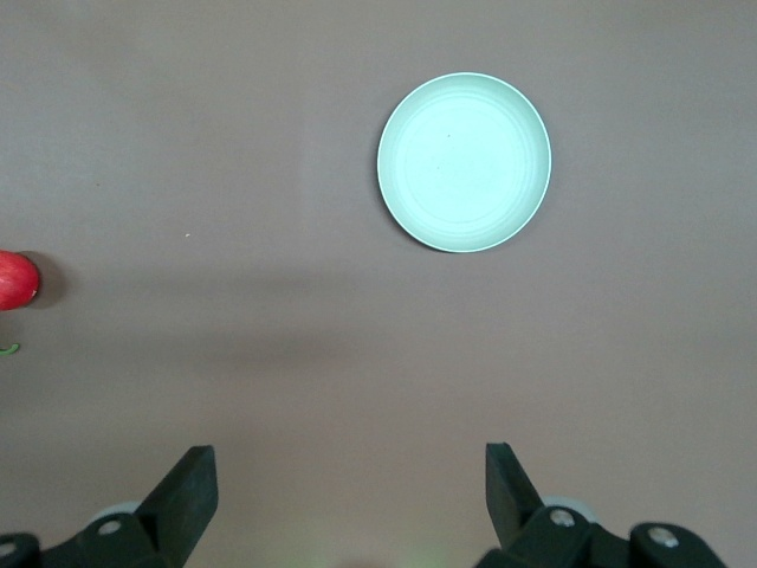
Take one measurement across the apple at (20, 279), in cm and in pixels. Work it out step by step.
Real span ≈ 6.8 cm
Opposite edges: (20, 253), (20, 307)
Apparent span = 307 - 253 = 54 px
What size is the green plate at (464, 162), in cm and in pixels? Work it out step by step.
Real span ≈ 23.1 cm
Opposite edges: (401, 226), (527, 99)
Apparent span = √((527 - 401)² + (226 - 99)²) = 179 px
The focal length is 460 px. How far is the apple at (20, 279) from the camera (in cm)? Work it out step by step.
Distance = focal length · real span / apparent span = 460 · 6.8 / 54 = 57.9 cm
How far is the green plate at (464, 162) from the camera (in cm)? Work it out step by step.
Distance = focal length · real span / apparent span = 460 · 23.1 / 179 = 59.4 cm
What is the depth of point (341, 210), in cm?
61.3
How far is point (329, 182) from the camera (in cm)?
60.7
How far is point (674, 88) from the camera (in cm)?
60.1
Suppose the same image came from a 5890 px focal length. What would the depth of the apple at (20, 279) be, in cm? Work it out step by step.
Distance = focal length · real span / apparent span = 5890 · 6.8 / 54 = 741.7 cm
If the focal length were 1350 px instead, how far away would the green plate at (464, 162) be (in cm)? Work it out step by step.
Distance = focal length · real span / apparent span = 1350 · 23.1 / 179 = 174.2 cm
